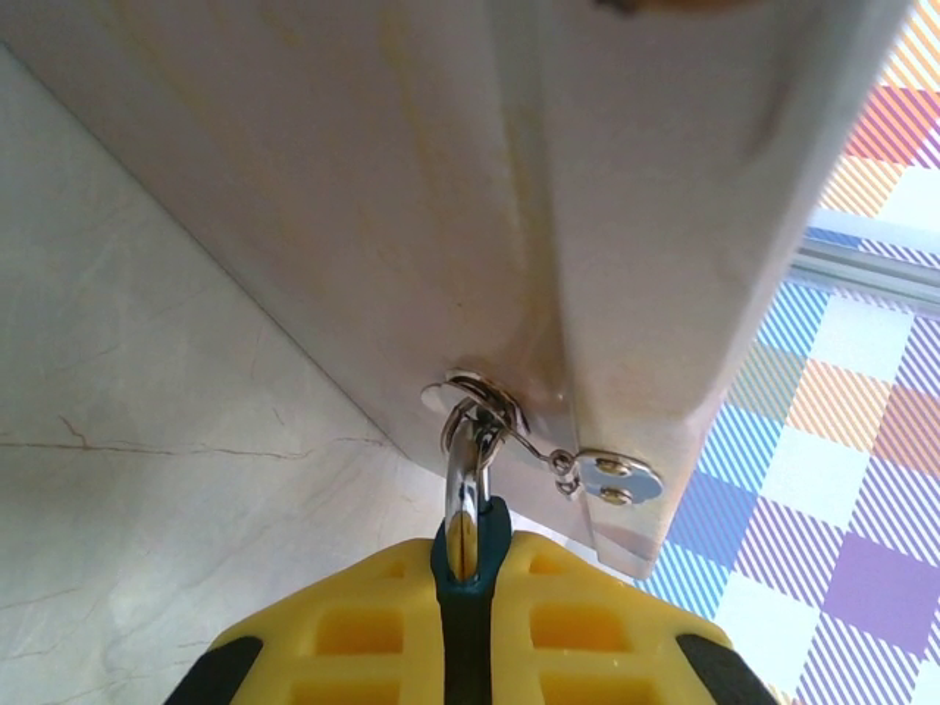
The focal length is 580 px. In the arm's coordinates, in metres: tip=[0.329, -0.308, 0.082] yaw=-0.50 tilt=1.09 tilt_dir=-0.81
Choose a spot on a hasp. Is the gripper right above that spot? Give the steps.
Hasp: pixel (478, 397)
Spot straight below the gripper: (198, 436)
Offset right in the picture ~ 0.014 m
Offset up in the picture ~ 0.025 m
Picture right, in the arm's axes = (cos(yaw), sin(yaw)) = (cos(-0.50), sin(-0.50)) = (0.878, -0.479)
Picture up, in the arm's axes = (-sin(yaw), cos(yaw)) = (0.479, 0.878)
Move = offset right * picture right + offset up * picture up = 0.014 * (0.878, -0.479) + 0.025 * (0.479, 0.878) = (0.024, 0.015) m
New position = tip + move = (0.329, -0.308) + (0.024, 0.015) = (0.353, -0.293) m
Length of the move = sqrt(0.024**2 + 0.015**2) = 0.028 m
Lined up (within 0.02 m)? 0.028 >= 0.02, so no
